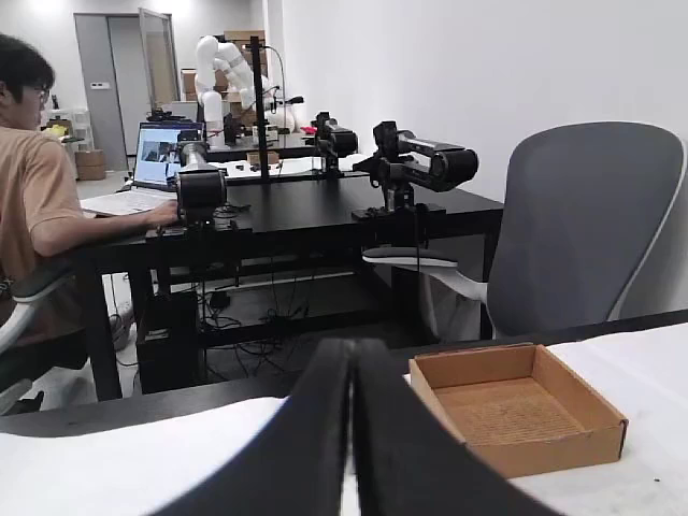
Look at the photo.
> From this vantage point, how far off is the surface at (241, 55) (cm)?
Roughly 297.1 cm from the viewpoint.
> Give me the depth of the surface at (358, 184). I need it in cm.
It's roughly 197.0 cm from the lens.
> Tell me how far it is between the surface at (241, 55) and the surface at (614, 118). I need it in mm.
2310 mm
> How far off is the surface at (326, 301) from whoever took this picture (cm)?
It's 272.8 cm away.
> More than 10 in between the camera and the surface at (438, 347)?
yes
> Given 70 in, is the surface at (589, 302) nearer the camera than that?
yes
